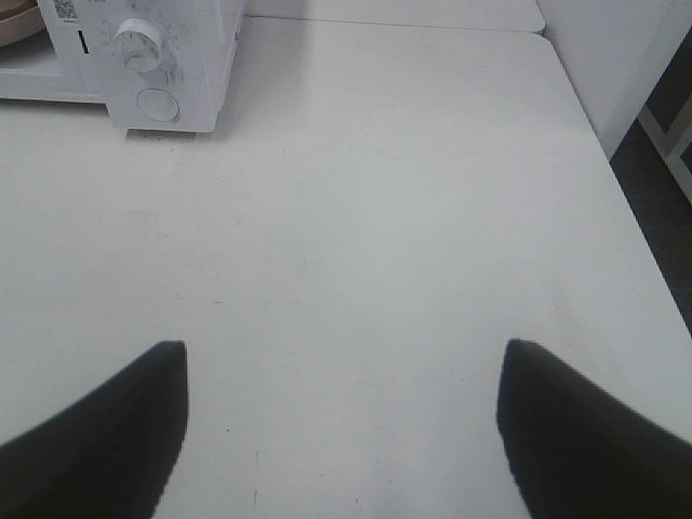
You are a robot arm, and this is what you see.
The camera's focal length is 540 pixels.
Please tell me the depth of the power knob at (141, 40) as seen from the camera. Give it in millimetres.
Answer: 417 mm
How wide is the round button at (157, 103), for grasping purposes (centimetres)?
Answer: 3.7 cm
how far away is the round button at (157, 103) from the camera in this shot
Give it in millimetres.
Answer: 482 mm
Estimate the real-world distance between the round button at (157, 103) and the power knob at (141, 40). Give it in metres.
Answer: 0.073 m
